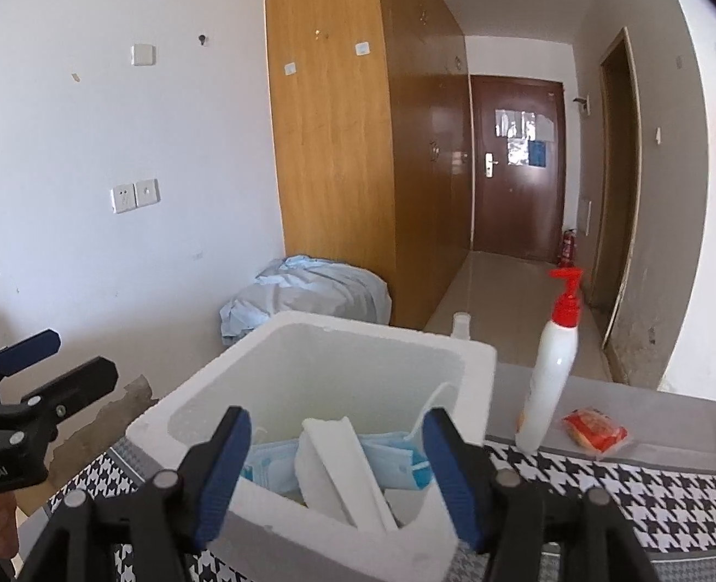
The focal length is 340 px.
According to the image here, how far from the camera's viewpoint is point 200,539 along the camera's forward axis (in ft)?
0.173

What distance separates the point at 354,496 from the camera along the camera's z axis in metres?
0.176

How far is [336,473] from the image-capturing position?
19.0 cm

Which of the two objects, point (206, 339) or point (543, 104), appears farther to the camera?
point (543, 104)

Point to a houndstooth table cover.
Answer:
(659,510)

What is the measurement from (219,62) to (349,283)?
43.73 inches

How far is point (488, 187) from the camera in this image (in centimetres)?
337.1

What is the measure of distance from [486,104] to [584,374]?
2875mm

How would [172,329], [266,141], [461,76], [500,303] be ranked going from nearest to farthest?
[172,329] < [266,141] < [500,303] < [461,76]

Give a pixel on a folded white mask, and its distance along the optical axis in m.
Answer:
(335, 467), 0.194 m

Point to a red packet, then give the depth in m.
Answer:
[595, 429], 0.291 m

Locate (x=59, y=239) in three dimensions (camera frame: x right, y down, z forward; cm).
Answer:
(-85.7, -18.2, 67.8)

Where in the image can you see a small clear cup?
(461, 325)

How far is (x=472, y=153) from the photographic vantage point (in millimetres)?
3307

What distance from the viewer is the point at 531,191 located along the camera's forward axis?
3.160 meters

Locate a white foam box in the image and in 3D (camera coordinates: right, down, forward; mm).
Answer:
[325, 566], at (-11, 104, 95)

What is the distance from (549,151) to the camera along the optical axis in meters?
2.911

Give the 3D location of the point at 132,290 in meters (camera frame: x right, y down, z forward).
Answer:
(-0.753, -0.021, 0.943)

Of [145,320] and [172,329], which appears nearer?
[145,320]

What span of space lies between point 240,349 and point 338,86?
1357 mm

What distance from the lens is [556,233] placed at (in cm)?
319.2

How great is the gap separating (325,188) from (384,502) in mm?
1409
